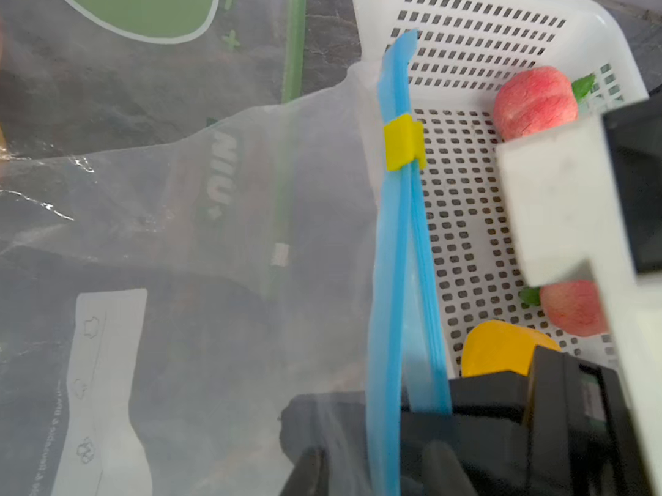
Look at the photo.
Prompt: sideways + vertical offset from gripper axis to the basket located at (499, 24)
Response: right 10.8 cm, up 8.0 cm

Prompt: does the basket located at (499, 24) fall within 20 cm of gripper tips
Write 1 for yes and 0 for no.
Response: 0

